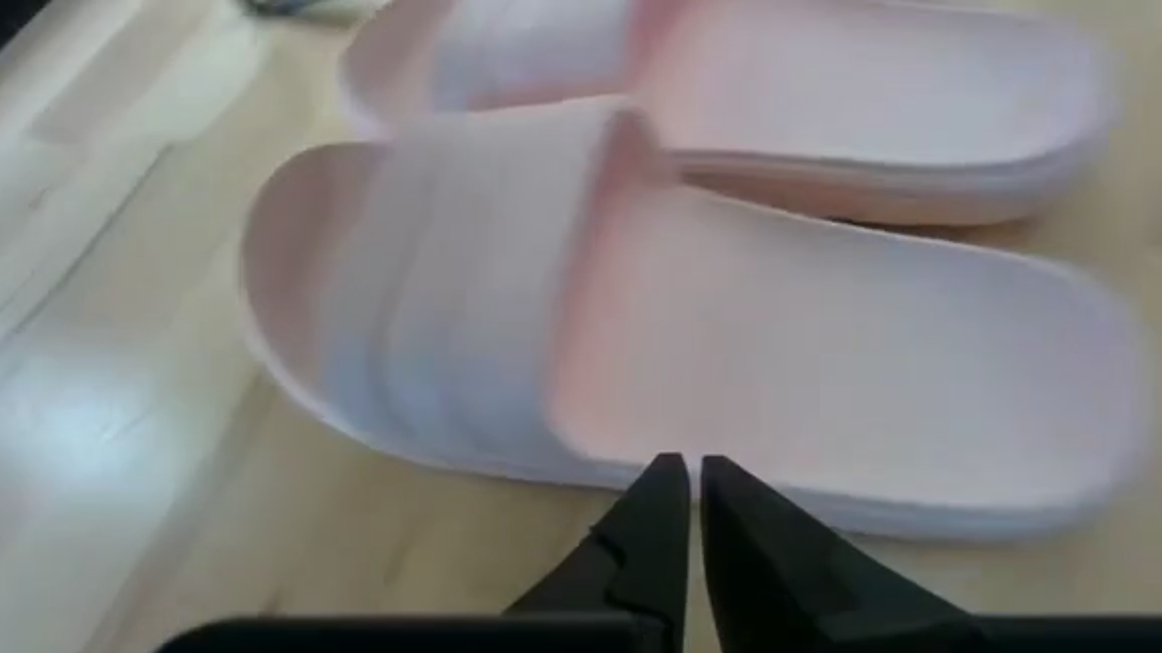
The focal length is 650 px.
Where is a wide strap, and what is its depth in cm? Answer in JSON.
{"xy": [527, 51], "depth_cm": 20.8}
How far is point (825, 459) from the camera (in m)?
0.158
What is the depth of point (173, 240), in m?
0.252
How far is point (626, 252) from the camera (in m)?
0.187
